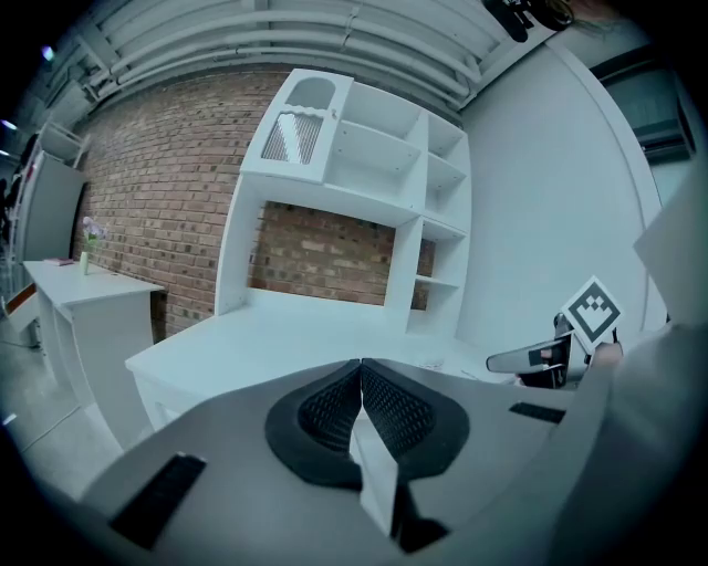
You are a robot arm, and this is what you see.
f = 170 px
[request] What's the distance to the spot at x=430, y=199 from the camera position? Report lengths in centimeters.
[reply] Somewhere near 89.5 cm.
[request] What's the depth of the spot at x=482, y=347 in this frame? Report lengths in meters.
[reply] Depth: 0.824 m.
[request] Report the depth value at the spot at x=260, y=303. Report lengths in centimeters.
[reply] It's about 70.2 cm away.
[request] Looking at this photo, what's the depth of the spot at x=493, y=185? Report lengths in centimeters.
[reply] Maybe 83.3 cm.
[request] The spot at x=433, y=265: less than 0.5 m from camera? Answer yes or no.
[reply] No.
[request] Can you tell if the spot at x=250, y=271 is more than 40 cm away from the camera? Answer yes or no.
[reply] Yes.
